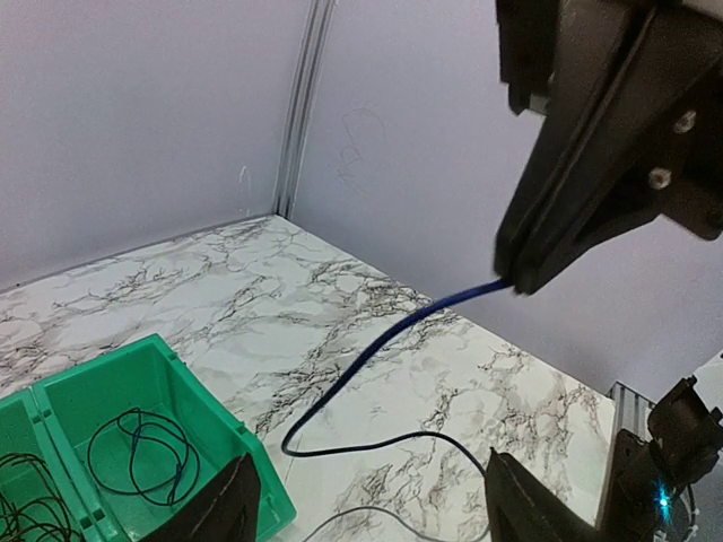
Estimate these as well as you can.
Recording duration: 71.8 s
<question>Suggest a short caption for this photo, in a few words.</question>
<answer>Robot gripper lifting a dark cable</answer>
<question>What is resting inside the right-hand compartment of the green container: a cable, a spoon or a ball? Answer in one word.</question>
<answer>Cable</answer>
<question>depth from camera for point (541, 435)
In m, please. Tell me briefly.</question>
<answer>Approximately 0.384m.</answer>
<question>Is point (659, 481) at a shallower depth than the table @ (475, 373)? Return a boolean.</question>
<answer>True</answer>
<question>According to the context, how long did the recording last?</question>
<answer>The recording lasted 71.8 seconds.</answer>
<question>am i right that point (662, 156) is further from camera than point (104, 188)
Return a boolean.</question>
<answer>False</answer>
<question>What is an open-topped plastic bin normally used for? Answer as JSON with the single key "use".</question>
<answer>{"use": "storing and sorting items"}</answer>
